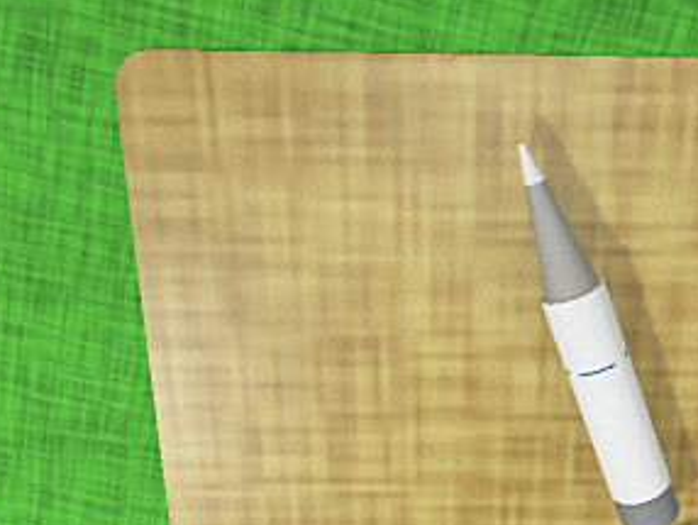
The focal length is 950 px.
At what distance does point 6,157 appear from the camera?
9.66 inches

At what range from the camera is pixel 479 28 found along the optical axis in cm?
22.4

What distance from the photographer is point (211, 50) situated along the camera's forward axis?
0.233 m

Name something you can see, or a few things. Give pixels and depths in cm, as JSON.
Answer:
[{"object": "marker", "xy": [599, 365], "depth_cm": 22.4}]

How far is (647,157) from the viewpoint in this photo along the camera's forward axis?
8.89 inches

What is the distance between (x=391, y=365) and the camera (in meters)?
0.248

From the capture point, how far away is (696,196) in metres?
0.227

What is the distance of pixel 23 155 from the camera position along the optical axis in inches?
9.64
